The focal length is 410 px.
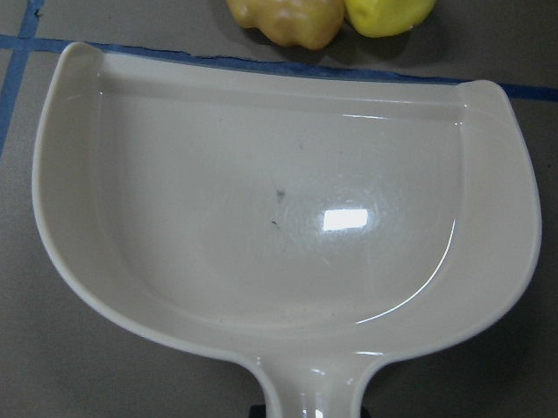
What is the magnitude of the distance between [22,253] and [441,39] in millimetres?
280

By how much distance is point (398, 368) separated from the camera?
0.679ft

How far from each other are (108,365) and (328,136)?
0.17 metres

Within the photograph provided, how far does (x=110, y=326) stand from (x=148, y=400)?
0.04 m

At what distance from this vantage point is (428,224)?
0.739ft

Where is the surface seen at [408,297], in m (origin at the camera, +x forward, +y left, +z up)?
(0.212, -0.067, -0.046)

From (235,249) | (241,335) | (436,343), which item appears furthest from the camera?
(235,249)

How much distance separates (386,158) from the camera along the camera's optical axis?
0.769ft

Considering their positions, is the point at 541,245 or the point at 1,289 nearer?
the point at 1,289

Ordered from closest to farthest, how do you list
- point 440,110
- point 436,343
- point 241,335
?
1. point 436,343
2. point 241,335
3. point 440,110

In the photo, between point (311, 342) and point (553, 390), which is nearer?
point (311, 342)

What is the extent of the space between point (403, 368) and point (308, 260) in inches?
2.83

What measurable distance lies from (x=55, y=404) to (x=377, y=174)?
0.20 metres

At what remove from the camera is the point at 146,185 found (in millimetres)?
222

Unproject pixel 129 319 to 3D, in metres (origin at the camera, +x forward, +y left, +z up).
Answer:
(0.164, 0.060, -0.044)

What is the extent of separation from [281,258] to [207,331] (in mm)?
53

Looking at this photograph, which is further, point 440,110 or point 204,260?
point 440,110

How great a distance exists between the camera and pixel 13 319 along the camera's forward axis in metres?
0.20

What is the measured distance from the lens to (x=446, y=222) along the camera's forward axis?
8.91 inches

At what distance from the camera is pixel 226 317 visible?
7.99 inches

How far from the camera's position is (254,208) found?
0.22m

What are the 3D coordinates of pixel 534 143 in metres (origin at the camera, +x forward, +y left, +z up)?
(0.250, -0.157, 0.040)

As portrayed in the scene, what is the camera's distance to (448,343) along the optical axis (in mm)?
168
